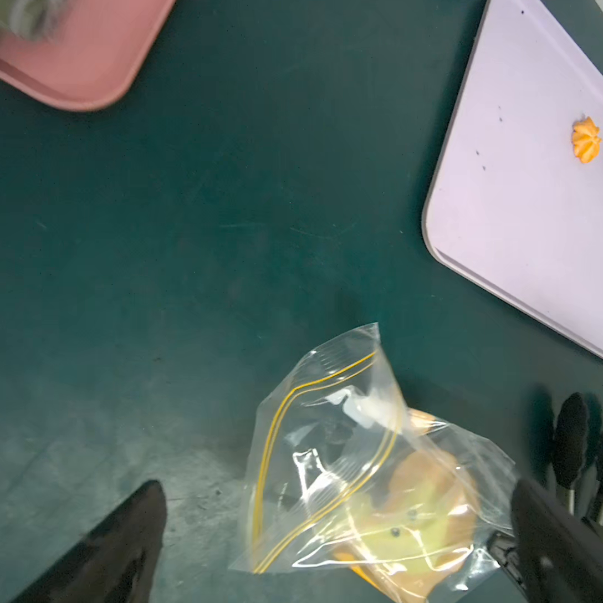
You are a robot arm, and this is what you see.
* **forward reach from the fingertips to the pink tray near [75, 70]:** 6.6 inches
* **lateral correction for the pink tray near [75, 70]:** Left
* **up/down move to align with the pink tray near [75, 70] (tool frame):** 3.9 inches up
